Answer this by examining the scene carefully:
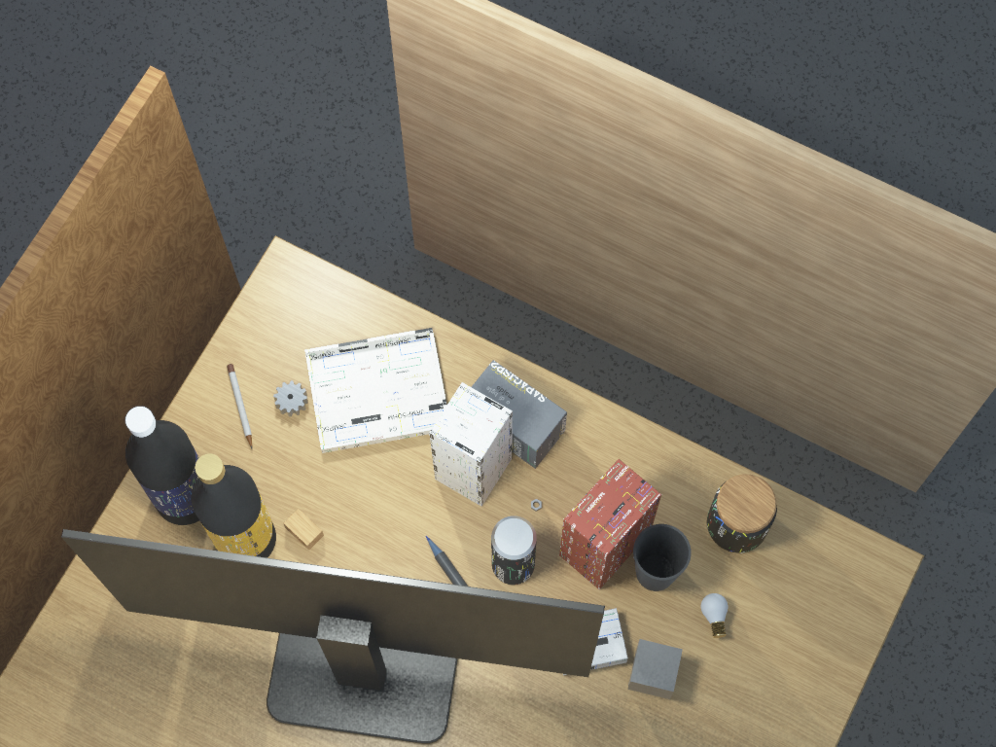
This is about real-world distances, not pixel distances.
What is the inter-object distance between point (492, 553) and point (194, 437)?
42.7 cm

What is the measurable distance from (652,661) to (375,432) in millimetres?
456

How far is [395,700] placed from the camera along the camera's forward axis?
7.125 ft

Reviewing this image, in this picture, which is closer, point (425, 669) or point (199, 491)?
point (199, 491)

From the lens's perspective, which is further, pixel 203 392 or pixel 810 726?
pixel 203 392

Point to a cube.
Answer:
[655,669]

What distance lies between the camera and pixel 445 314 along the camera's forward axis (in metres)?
3.124

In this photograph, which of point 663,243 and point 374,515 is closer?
point 374,515

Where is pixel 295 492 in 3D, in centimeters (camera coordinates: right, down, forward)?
(-25.5, 15.0, 227.2)

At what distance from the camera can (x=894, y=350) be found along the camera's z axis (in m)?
2.579

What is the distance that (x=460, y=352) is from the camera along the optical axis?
2336mm

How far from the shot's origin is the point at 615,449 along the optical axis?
7.513 ft

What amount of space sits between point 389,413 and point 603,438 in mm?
274

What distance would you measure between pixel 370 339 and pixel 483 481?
0.269 meters

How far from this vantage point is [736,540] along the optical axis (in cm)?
218.5

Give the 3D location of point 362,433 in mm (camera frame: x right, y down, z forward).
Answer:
(-172, 76, 2295)

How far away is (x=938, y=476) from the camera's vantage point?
3022 mm

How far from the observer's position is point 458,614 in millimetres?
1837
